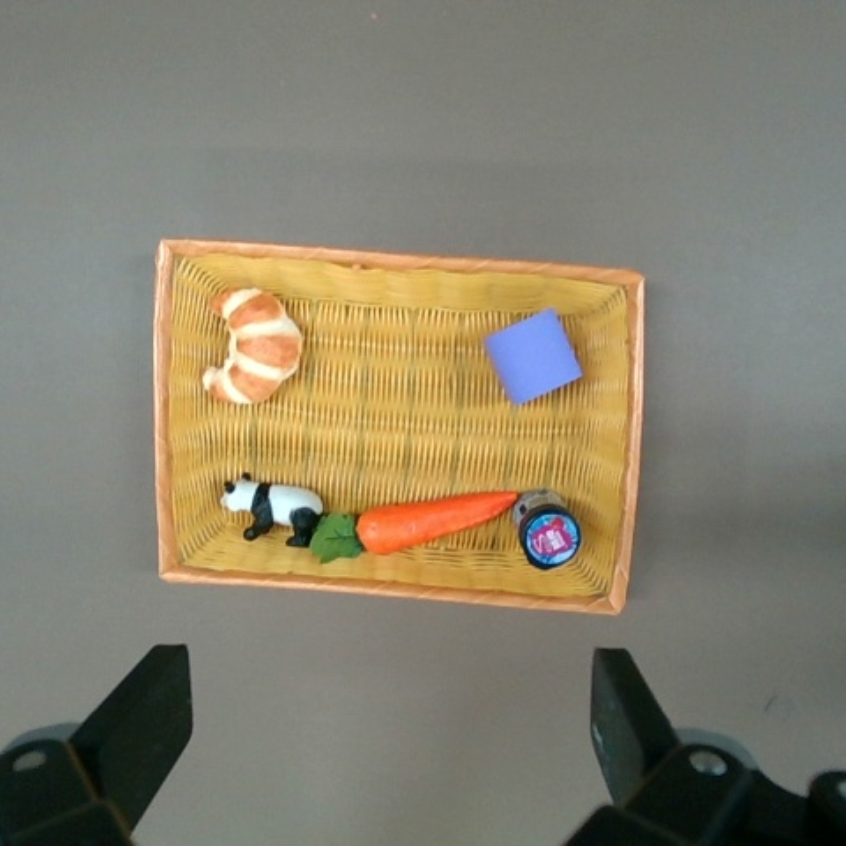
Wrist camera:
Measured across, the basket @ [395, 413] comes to 0.278 m.
